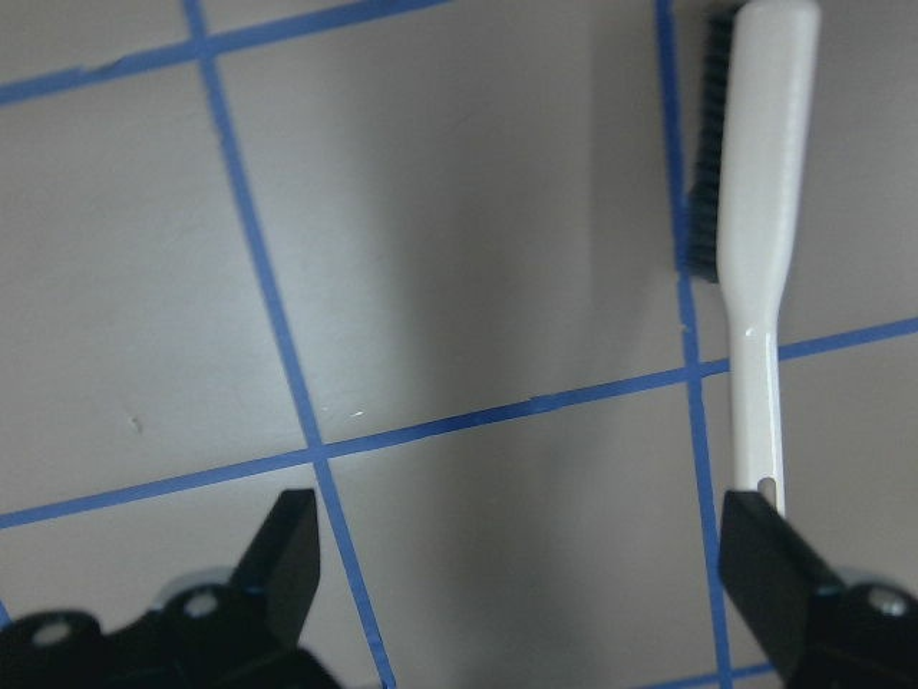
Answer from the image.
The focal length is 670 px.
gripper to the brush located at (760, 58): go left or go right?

right

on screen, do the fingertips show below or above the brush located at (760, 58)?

below

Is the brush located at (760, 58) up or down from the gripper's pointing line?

up

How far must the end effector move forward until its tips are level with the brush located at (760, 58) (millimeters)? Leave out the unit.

181

